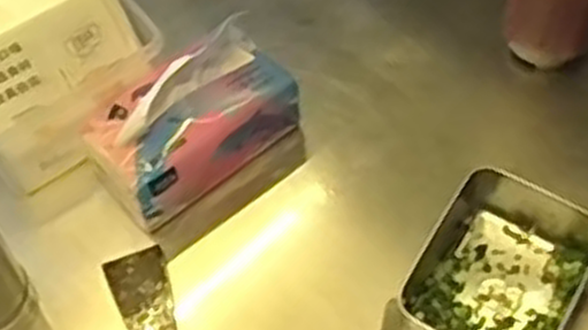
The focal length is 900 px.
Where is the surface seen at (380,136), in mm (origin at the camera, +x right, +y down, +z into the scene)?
(73, -25, 758)

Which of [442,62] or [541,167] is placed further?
[442,62]

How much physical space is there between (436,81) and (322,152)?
0.124 m

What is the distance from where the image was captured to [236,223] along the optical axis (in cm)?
76.0

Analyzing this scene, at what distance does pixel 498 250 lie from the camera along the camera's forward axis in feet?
2.289

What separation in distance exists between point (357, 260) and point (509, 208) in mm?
127

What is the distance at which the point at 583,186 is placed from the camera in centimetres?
72.3

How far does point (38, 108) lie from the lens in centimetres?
72.7

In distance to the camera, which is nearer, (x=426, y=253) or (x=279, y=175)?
(x=426, y=253)

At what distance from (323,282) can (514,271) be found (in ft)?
0.484

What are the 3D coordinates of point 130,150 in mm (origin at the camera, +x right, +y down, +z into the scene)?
(-123, -12, 678)

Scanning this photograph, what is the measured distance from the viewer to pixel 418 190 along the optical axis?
0.750 meters

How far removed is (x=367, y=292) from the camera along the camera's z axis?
2.383ft

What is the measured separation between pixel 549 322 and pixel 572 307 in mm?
20

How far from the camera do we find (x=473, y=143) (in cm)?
76.1

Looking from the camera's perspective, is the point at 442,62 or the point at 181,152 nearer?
the point at 181,152

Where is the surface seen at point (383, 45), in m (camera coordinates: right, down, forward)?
(0.085, -0.113, 0.842)

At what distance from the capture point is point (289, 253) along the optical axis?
72.0 cm

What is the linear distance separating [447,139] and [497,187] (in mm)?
90

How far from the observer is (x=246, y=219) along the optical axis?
0.759 meters

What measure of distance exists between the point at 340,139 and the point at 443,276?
0.144 m
